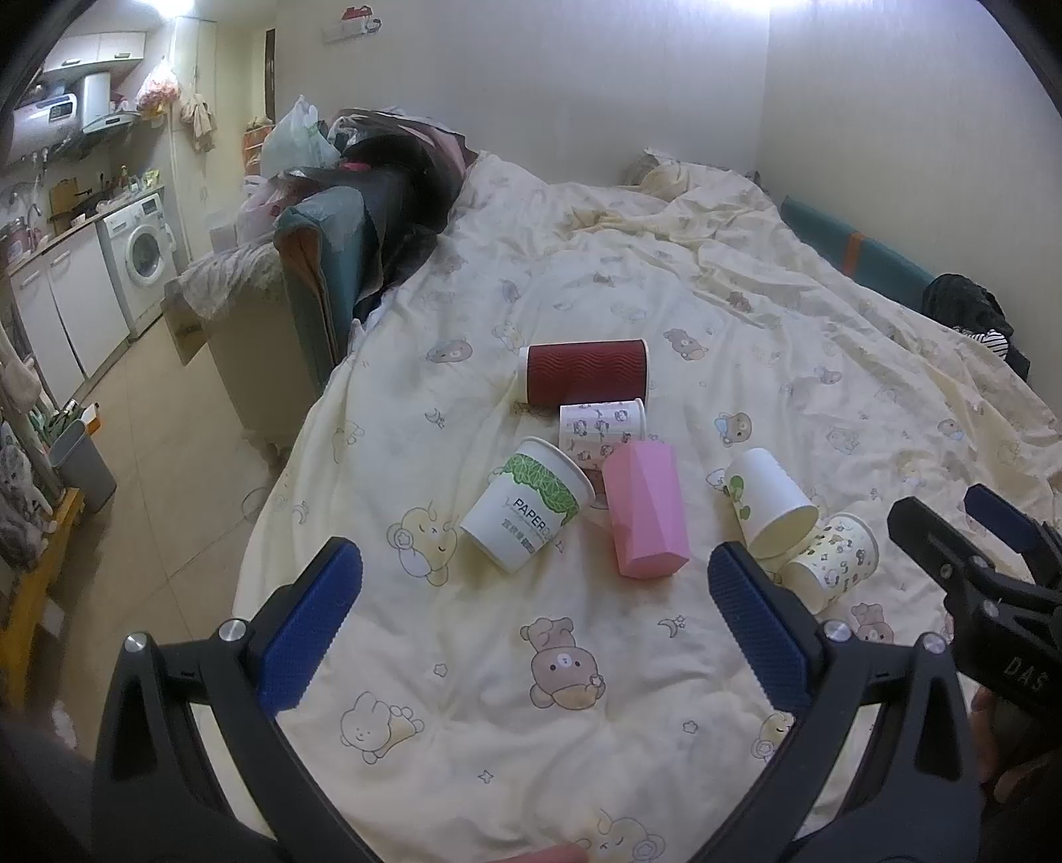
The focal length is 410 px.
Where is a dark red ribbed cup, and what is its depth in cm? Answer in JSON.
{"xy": [573, 372], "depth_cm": 39.4}
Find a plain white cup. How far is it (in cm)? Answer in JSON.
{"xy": [776, 514], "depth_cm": 27.6}
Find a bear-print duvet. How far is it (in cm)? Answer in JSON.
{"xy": [481, 711], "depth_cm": 21.0}
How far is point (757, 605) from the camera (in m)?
0.078
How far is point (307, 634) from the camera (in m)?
0.073
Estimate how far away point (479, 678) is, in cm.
22.7
